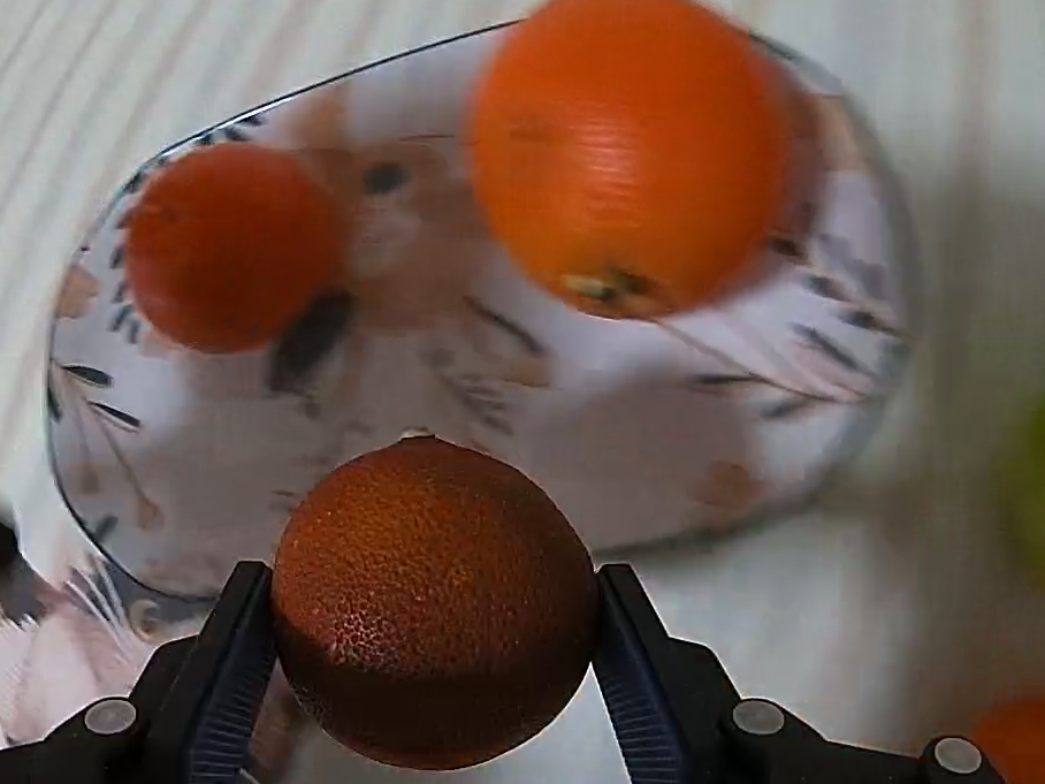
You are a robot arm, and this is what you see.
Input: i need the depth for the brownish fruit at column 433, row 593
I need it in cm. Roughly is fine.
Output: 9 centimeters
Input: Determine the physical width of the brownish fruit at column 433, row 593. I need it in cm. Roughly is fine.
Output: 5 centimeters
